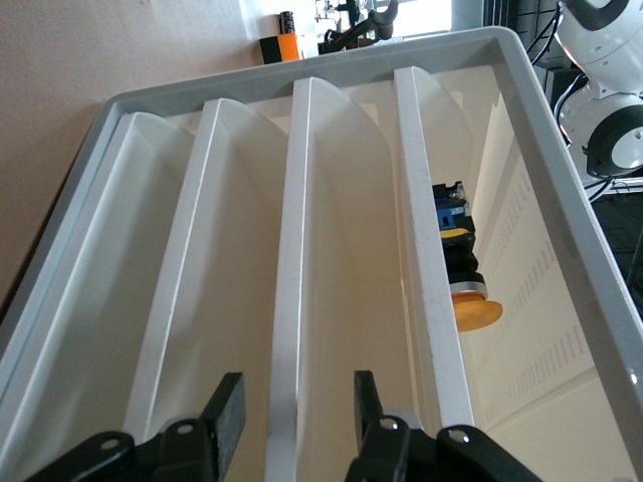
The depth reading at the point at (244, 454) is 21 centimetres.
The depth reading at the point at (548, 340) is 21 centimetres.
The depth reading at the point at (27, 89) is 22 centimetres.
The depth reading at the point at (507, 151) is 24 centimetres.
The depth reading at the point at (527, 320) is 24 centimetres.
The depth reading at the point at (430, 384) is 15 centimetres.
